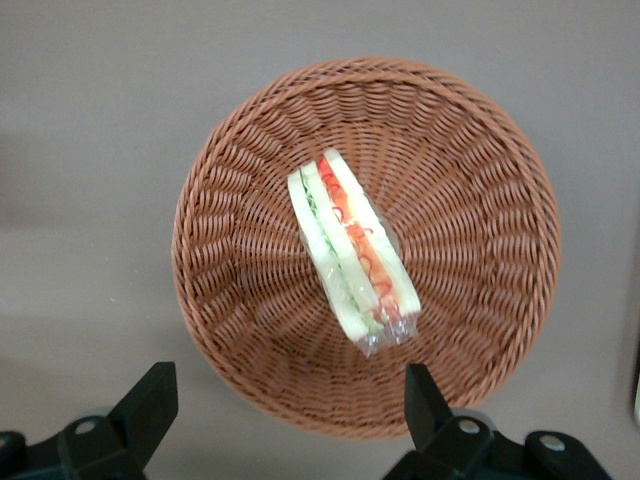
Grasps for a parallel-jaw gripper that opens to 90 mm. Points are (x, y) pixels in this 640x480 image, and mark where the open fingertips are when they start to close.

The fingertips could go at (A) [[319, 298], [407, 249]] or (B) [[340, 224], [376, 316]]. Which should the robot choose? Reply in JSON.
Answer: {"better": "A", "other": "finger_hits_object"}

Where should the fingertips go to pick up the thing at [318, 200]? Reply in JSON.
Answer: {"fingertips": [[320, 301], [399, 240]]}

